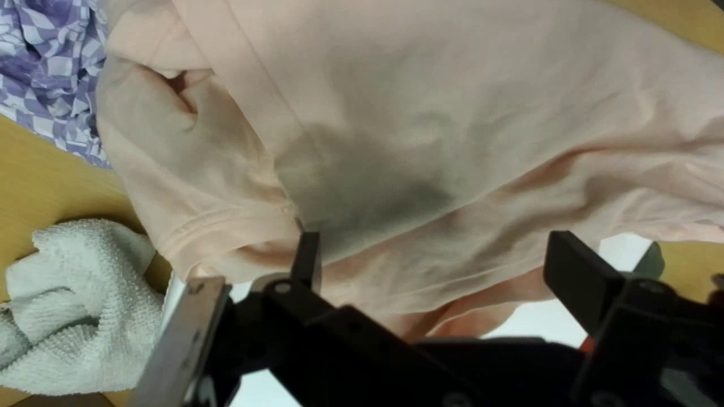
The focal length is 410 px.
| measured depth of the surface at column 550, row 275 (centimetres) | 15 |
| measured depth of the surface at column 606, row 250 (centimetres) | 25 |
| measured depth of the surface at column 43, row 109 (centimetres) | 31 |
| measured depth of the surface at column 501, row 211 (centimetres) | 20 |
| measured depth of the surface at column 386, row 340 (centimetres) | 9 |
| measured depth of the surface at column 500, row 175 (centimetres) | 19 |
